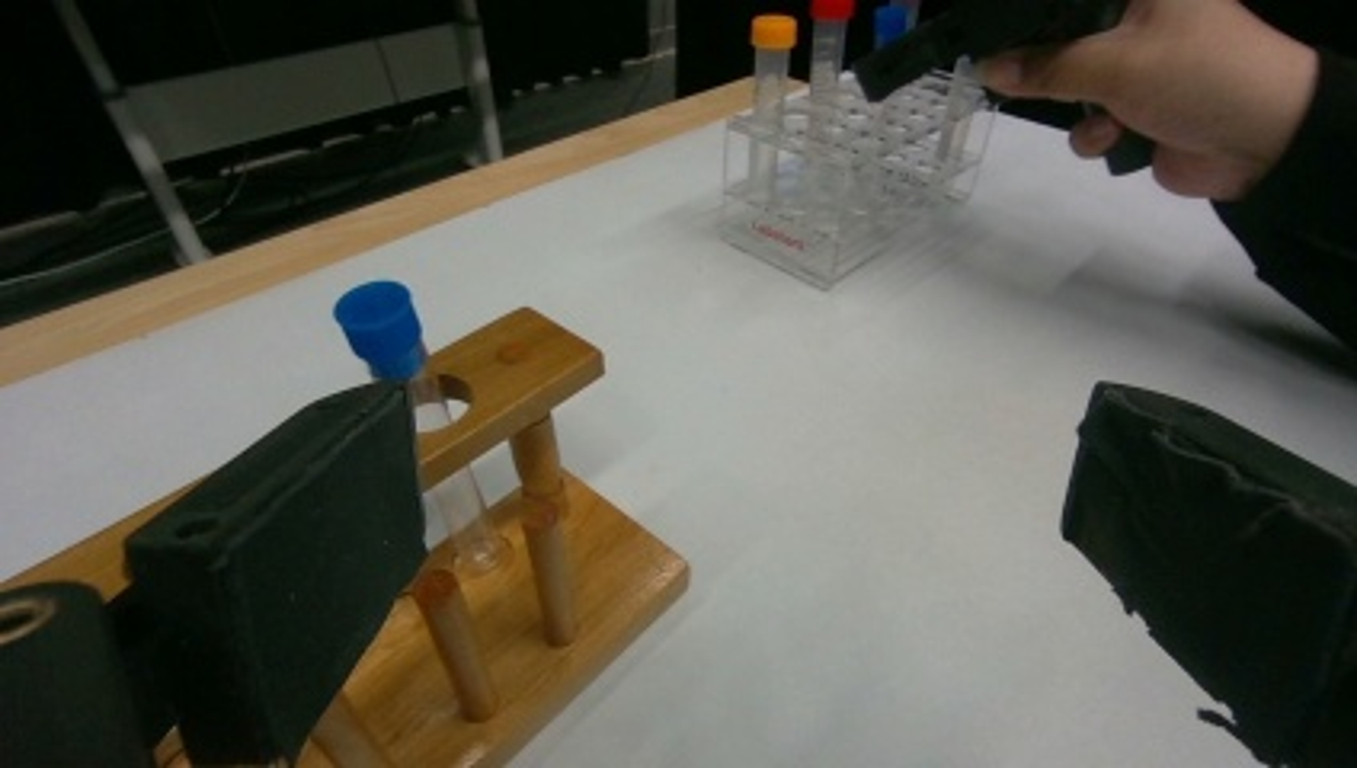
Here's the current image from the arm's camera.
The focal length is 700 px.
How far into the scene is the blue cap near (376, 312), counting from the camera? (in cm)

approx. 14.9 cm

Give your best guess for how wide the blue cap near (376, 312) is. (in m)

approx. 0.014 m

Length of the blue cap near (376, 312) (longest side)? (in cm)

approx. 2.2 cm

